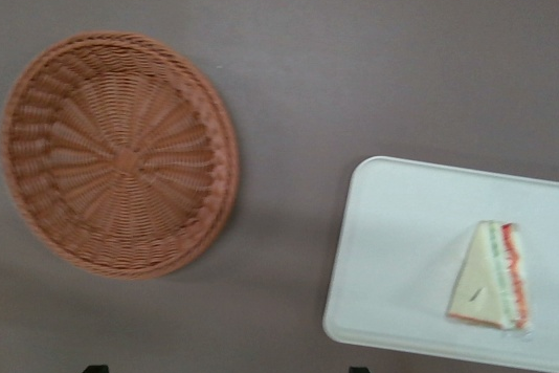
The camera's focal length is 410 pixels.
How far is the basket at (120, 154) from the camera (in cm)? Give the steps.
Actual span ~ 28.9 cm
Edge pixels: (119, 33), (119, 277)
Span in the image = 277 - 33 = 244 px
Depth = focal length * actual span / span in the image = 410 * 28.9 / 244 = 48.6 cm
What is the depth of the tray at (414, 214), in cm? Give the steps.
Actual span ~ 26.8 cm
Edge pixels: (454, 357), (481, 172)
Span in the image = sqrt((481 - 454)**2 + (357 - 172)**2) = 187 px
Depth = focal length * actual span / span in the image = 410 * 26.8 / 187 = 58.8 cm
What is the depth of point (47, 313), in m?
0.61
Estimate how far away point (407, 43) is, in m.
0.48
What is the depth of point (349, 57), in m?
0.49
